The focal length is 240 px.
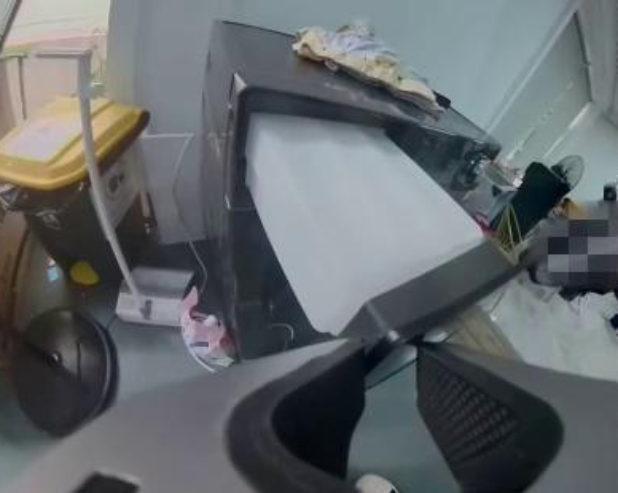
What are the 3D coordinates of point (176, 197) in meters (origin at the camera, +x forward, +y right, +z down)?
(0.867, -0.489, -0.165)

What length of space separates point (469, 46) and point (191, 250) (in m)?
1.737

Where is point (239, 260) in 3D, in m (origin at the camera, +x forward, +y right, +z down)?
(0.358, -0.100, 0.020)

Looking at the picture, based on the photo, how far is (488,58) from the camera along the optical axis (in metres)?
0.927

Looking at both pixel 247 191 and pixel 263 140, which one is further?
pixel 247 191

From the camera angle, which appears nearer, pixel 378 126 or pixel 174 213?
pixel 378 126

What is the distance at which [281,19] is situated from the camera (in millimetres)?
644

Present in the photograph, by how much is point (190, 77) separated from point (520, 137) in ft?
11.919

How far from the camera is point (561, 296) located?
1.858 metres

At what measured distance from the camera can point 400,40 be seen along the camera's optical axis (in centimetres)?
78.7

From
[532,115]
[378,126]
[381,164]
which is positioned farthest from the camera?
[532,115]

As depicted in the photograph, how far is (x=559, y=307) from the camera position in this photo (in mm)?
1739

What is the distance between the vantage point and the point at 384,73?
30.8 centimetres

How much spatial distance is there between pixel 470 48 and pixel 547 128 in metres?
3.159

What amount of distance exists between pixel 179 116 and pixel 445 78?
4.328 ft

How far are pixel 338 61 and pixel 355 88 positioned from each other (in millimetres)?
77

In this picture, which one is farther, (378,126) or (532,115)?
(532,115)

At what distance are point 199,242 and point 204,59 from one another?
0.710 m

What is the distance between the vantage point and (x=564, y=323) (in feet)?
5.246

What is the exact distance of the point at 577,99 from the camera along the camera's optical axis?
1797 mm

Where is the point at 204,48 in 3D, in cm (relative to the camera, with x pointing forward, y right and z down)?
(65.7, -38.8, -62.3)

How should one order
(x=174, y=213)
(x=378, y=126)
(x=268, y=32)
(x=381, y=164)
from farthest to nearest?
(x=174, y=213) > (x=268, y=32) > (x=378, y=126) > (x=381, y=164)

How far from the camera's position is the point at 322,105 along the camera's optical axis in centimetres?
22.0
